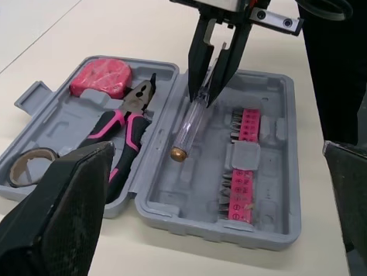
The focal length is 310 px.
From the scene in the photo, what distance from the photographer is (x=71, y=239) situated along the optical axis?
0.226 ft

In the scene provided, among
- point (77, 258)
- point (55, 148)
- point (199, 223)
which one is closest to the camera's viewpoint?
point (77, 258)

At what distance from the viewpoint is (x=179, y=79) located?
332 mm

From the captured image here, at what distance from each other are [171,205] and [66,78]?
0.756ft

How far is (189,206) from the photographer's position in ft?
0.78

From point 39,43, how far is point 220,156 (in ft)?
1.08

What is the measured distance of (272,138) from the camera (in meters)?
0.28

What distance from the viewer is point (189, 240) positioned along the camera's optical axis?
22.5 cm

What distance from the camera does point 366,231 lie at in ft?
0.25

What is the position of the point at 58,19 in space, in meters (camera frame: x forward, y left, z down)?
(0.491, 0.204, -0.192)

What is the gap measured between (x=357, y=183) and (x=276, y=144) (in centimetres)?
19.6

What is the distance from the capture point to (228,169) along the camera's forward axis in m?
0.25

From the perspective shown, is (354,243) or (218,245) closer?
(354,243)

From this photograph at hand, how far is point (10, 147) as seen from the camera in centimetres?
26.5

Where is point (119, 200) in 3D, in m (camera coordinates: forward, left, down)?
(0.231, 0.048, 0.046)

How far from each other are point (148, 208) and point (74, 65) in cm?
25.1

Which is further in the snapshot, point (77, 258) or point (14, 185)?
point (14, 185)

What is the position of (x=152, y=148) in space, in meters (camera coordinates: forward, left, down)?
(0.261, 0.027, 0.009)

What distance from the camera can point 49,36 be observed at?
1.477ft

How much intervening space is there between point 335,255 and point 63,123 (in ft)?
0.86

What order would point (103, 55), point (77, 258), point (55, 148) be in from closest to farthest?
point (77, 258) < point (55, 148) < point (103, 55)
